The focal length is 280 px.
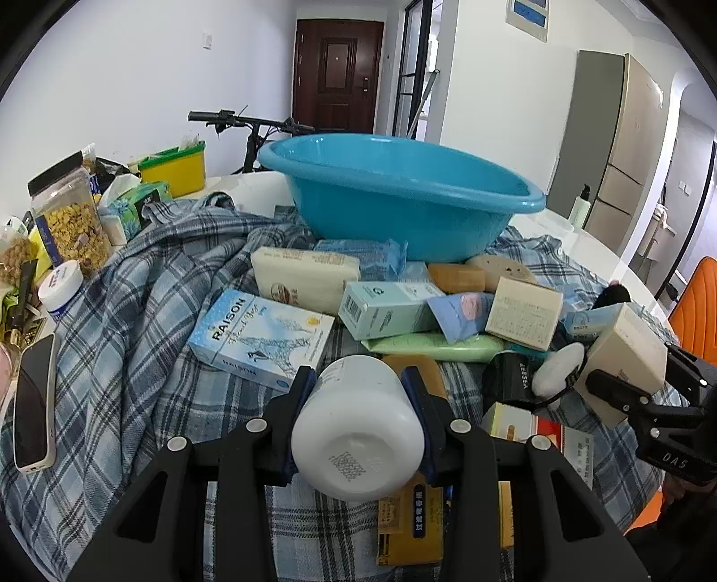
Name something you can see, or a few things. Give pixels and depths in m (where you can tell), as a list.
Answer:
- white bottle (359,430): 0.067 m
- blue basin (403,197)

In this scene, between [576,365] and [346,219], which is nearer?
[576,365]

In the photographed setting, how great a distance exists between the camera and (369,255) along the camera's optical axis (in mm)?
210

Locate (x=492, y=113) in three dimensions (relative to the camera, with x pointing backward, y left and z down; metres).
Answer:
(-1.280, -0.848, -1.197)

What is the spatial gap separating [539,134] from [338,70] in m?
2.925

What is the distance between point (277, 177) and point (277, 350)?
0.446 metres

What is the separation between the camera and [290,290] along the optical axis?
0.643 ft

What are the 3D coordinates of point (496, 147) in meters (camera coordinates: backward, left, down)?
(-1.448, -0.920, -1.029)

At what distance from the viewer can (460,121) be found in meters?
1.355

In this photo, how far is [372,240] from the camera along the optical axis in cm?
23.1

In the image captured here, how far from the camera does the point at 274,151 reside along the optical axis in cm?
27.3

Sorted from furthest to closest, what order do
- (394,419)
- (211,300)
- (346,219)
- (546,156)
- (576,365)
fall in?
(546,156)
(346,219)
(211,300)
(576,365)
(394,419)

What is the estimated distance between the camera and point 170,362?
0.154m

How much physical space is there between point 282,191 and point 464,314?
0.381 m

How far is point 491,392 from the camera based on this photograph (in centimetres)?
16.1

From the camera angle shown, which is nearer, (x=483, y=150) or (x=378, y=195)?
(x=378, y=195)

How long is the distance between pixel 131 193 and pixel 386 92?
3560 millimetres

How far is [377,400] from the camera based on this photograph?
71 mm
